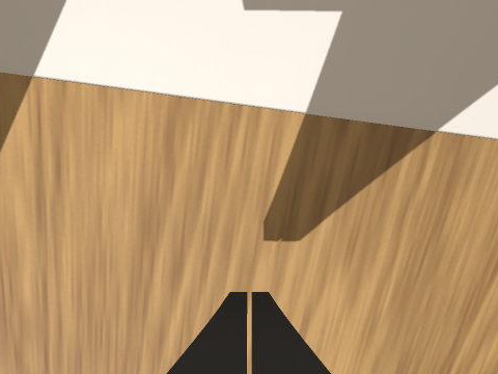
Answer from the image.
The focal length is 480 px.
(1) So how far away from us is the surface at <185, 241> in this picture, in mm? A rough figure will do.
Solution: 131 millimetres
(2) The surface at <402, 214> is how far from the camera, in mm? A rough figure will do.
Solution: 127 millimetres
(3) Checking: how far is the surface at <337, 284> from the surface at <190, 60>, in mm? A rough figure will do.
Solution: 73 millimetres
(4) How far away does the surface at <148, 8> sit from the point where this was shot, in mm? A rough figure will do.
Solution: 108 millimetres
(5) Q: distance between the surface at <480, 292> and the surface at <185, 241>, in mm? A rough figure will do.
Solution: 83 millimetres
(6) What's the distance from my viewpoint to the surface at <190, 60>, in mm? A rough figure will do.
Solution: 112 millimetres
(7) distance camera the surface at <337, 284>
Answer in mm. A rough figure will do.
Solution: 136 millimetres
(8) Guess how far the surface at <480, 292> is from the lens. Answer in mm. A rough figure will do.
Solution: 136 millimetres
